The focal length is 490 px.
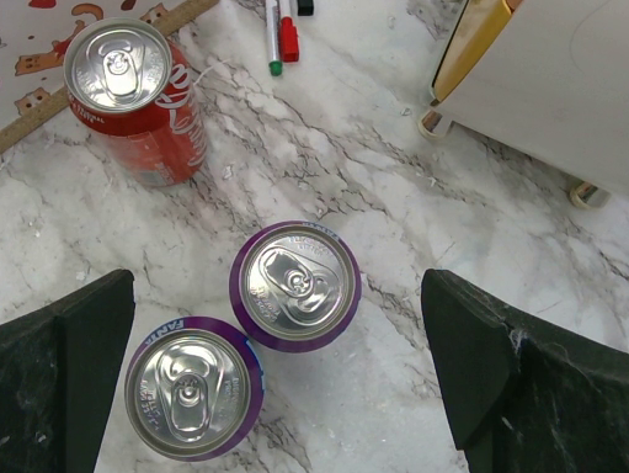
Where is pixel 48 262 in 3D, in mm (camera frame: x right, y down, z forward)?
(-183, 18, 327)

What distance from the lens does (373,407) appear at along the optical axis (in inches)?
12.95

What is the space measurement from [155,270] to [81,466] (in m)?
0.230

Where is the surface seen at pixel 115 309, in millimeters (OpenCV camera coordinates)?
(-55, 20, 131)

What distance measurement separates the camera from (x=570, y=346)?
0.289ft

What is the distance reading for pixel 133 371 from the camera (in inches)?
8.48

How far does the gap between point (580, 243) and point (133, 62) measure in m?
0.329

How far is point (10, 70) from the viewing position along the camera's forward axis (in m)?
0.283

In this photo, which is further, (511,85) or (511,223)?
(511,223)

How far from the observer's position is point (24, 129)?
1.101ft

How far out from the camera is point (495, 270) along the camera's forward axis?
0.355m

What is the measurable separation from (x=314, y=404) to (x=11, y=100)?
0.282m

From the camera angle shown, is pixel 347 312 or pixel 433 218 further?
pixel 433 218

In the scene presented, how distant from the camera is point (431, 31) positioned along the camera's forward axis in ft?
1.274

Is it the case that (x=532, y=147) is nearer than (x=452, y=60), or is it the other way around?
(x=452, y=60)

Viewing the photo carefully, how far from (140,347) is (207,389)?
0.124ft

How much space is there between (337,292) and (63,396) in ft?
0.470

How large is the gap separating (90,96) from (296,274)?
0.441 feet

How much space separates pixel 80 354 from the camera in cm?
11.0

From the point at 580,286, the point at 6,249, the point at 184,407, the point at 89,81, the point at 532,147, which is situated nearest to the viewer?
the point at 184,407

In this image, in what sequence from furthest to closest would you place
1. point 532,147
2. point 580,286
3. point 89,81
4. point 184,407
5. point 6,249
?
point 580,286 → point 6,249 → point 532,147 → point 89,81 → point 184,407

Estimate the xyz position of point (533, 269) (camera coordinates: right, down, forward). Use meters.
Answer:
(0.160, 0.024, 0.358)

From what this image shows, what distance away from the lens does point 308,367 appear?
1.082ft
